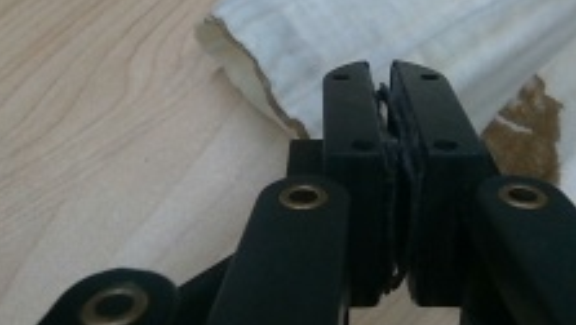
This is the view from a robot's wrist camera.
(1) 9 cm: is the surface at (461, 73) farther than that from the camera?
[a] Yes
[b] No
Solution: [a] Yes
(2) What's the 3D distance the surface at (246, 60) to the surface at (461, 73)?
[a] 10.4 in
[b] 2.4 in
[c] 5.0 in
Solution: [b] 2.4 in
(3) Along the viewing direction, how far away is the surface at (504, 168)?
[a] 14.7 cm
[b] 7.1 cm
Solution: [a] 14.7 cm
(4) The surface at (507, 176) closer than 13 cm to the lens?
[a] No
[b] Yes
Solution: [b] Yes
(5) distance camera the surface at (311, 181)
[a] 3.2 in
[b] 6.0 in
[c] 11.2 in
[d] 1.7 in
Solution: [a] 3.2 in
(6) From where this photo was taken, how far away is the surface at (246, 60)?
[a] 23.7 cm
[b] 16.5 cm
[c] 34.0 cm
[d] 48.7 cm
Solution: [b] 16.5 cm
